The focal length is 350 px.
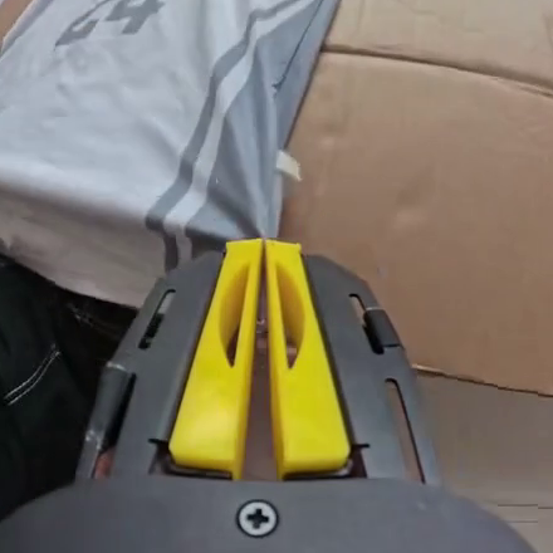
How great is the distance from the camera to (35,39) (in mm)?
389

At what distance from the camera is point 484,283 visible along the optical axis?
0.214 metres

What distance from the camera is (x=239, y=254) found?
112mm

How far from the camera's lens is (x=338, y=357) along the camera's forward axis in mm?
79

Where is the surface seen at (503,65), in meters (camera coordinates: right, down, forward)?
(0.197, -0.174, 0.233)

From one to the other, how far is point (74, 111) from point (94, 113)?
35 mm

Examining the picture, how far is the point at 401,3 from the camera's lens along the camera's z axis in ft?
0.882

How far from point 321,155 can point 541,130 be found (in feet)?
0.593

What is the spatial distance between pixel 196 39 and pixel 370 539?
1.286ft

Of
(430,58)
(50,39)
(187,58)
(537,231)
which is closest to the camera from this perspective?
(537,231)

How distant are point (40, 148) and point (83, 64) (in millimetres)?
118

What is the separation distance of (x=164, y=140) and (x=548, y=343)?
1.105 ft

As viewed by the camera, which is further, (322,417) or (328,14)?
(328,14)

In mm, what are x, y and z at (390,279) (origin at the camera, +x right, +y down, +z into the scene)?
(76, 3, 229)

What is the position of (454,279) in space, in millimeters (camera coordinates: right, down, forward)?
(118, 3, 219)

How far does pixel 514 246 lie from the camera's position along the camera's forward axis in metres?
0.212

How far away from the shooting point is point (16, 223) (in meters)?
0.311

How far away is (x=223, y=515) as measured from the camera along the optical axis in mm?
47

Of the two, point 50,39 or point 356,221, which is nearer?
point 356,221

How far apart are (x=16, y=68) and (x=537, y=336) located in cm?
68.5

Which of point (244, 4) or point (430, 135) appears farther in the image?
point (244, 4)

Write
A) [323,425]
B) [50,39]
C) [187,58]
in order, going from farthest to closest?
[50,39] → [187,58] → [323,425]

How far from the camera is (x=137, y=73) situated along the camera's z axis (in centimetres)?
31.1
